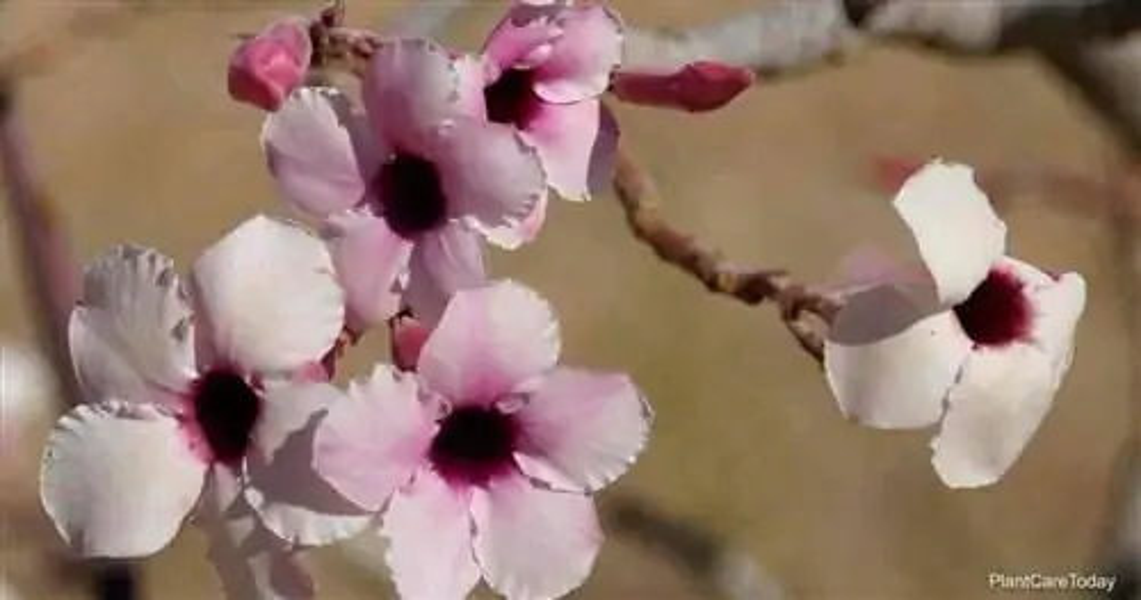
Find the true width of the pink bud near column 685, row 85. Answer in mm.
7 mm
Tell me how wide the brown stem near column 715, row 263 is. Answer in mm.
6 mm
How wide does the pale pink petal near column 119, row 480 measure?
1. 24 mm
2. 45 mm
1
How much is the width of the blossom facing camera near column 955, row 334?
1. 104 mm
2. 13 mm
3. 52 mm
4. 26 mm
3
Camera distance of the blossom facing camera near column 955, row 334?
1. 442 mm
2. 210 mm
1
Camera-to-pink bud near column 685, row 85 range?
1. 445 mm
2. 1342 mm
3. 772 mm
1
